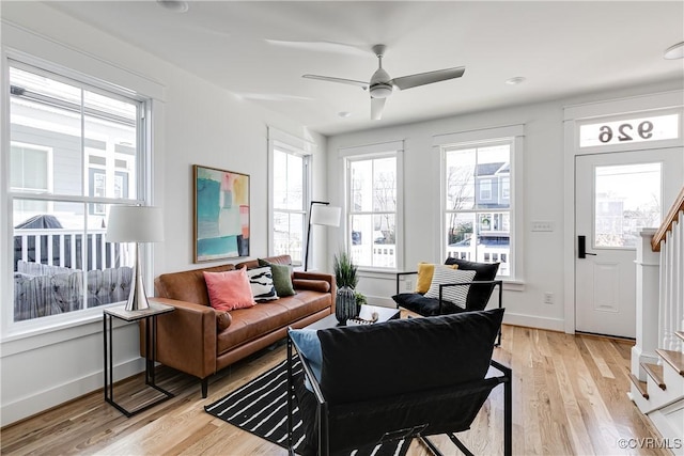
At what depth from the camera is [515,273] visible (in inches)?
158

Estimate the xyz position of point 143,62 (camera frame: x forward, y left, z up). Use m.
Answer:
(2.70, 1.63, 1.36)

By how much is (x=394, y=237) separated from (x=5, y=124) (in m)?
4.08

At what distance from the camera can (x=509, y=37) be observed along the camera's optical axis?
8.18ft

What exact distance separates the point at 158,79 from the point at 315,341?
2722 mm

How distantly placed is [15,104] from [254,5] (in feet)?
5.41

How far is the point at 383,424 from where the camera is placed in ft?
4.09

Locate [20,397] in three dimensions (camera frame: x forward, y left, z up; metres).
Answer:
(2.05, 2.01, -1.06)

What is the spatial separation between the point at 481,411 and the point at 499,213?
263 cm

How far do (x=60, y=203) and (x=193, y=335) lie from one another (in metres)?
1.32

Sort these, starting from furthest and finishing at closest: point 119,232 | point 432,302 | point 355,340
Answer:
point 432,302 > point 119,232 > point 355,340

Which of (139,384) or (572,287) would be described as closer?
(139,384)

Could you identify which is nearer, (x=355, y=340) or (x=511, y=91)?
(x=355, y=340)

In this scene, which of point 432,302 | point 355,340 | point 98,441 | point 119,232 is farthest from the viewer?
point 432,302

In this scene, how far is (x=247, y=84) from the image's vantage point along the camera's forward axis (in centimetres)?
336

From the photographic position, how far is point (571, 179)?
12.1ft

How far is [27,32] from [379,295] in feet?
14.5

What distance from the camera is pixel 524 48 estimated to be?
2.65 m

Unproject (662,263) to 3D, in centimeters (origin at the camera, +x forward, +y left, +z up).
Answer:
(224, -218, -24)

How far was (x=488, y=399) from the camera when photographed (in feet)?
7.61

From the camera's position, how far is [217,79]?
323 cm

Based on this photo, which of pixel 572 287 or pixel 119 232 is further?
pixel 572 287

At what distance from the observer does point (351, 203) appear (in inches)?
205
